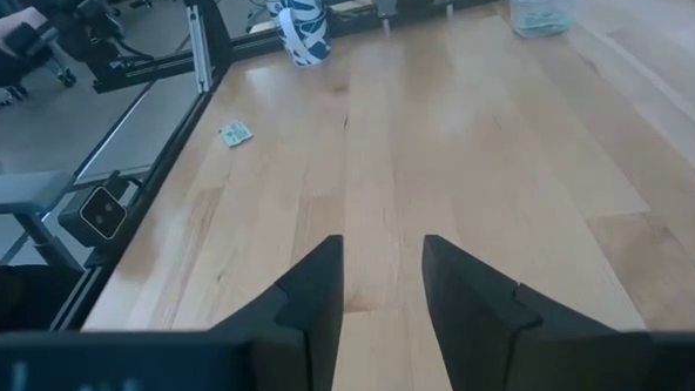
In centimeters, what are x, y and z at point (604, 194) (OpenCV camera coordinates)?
(20.2, -0.1, 29.5)

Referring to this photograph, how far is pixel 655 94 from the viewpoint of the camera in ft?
1.196

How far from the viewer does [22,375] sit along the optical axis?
0.033m

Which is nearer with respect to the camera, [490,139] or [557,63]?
[490,139]

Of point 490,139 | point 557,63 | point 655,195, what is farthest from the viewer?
point 557,63

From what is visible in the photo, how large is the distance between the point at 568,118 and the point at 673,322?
217 mm

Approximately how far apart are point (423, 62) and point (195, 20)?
1.336 ft

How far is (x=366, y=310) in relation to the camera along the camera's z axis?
273mm

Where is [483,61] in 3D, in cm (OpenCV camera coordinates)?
(17.8, -17.6, 49.5)

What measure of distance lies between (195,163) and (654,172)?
0.477 metres

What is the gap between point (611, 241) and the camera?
26.4cm

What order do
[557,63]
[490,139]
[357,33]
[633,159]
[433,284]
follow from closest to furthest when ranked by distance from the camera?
[433,284] → [633,159] → [490,139] → [557,63] → [357,33]

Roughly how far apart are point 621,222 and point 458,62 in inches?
12.28

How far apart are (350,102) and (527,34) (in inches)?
10.26

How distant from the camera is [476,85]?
456 mm

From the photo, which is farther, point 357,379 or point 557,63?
point 557,63

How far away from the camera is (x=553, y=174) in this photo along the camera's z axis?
32.3 centimetres

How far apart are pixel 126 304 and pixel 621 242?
1.310ft

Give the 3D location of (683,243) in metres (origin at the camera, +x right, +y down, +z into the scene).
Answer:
(0.225, 0.032, 0.250)

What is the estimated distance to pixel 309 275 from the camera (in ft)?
0.255

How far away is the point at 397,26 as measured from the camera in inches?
25.86

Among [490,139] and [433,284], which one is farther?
[490,139]

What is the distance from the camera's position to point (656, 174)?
0.296 metres
